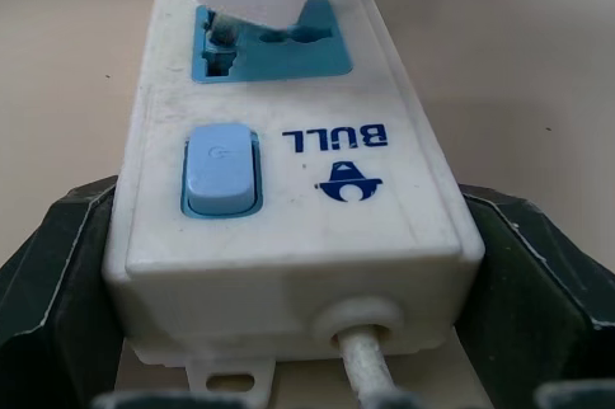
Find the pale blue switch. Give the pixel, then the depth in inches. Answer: (220, 170), 3 in
